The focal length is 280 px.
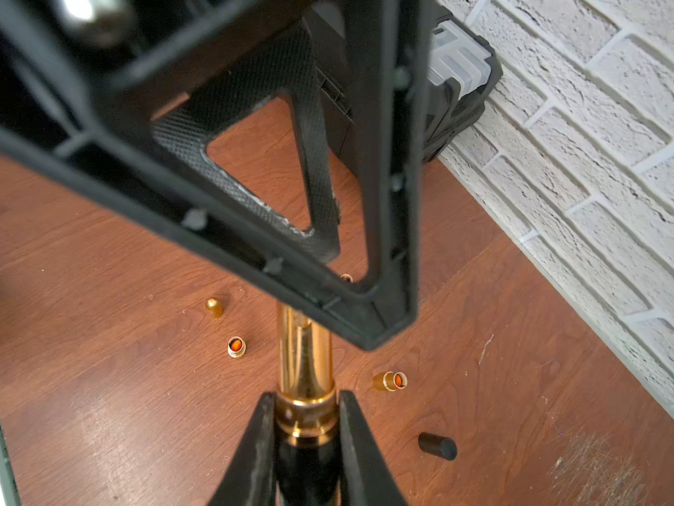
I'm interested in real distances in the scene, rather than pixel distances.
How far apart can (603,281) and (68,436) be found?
73.3 cm

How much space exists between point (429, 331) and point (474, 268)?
13.6 centimetres

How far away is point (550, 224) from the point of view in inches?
19.82

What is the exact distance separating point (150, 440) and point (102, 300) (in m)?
0.16

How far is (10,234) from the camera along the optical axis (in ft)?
1.06

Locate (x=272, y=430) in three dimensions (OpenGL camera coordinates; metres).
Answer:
(-0.018, -0.046, -0.079)

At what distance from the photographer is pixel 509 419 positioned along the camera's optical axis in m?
0.40

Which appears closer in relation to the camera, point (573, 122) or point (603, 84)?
point (603, 84)

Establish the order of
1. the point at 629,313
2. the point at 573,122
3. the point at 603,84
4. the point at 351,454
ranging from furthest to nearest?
the point at 629,313, the point at 573,122, the point at 603,84, the point at 351,454

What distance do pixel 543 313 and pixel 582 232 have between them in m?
0.13

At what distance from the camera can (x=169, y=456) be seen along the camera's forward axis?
287 millimetres

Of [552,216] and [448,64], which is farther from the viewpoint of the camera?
[552,216]

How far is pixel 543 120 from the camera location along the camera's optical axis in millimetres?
446

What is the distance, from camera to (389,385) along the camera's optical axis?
33.8 centimetres

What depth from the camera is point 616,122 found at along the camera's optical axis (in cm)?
39.2

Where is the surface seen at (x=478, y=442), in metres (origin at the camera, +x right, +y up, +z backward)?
(0.175, -0.222, -0.378)

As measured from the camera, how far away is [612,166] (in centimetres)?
41.4

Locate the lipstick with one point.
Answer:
[305, 350]
